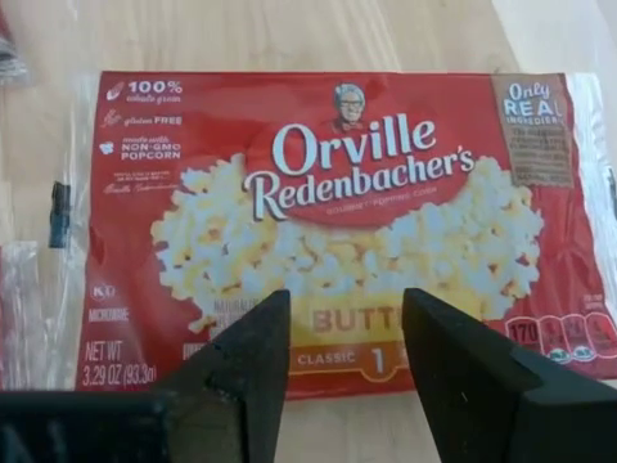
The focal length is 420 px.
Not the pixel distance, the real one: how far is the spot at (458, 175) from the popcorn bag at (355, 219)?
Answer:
3.6 cm
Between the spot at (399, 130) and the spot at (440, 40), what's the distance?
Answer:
5.5 cm
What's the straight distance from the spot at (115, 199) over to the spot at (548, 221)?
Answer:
13.1 cm
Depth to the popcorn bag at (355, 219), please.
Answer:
12.3 cm
